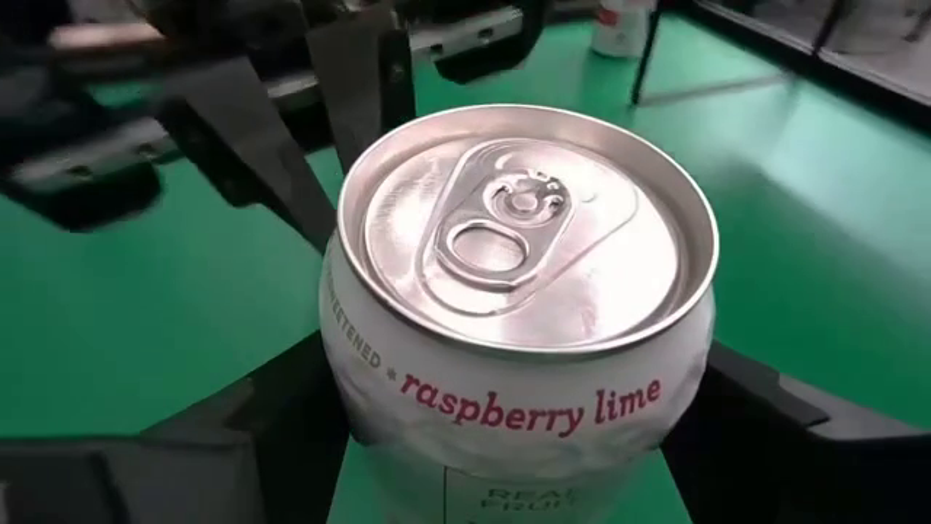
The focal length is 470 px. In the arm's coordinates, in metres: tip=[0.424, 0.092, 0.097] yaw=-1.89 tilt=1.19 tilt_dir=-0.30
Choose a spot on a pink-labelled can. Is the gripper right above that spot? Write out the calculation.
Pink-labelled can: at (518, 304)
Where the gripper would land: (509, 339)
Offset right in the image ≈ -0.001 m
Offset up in the image ≈ -0.025 m (measured in the arm's xy plane; from this camera angle, the point appears above the landing spot)
Image right, in the arm's axes = (cos(yaw), sin(yaw)) = (cos(-1.89), sin(-1.89)) = (-0.314, -0.949)
Image up, in the arm's axes = (-sin(yaw), cos(yaw)) = (0.949, -0.314)
Move = offset right × image right + offset up × image up = -0.001 × (-0.314, -0.949) + (-0.025) × (0.949, -0.314) = (-0.023, 0.009) m
New position = tip + move = (0.424, 0.092) + (-0.023, 0.009) = (0.401, 0.101) m
Length of the move = √((-0.023)² + 0.009²) = 0.025 m
Lined up (within 0.02 m)? 0.025 ≥ 0.02, so no
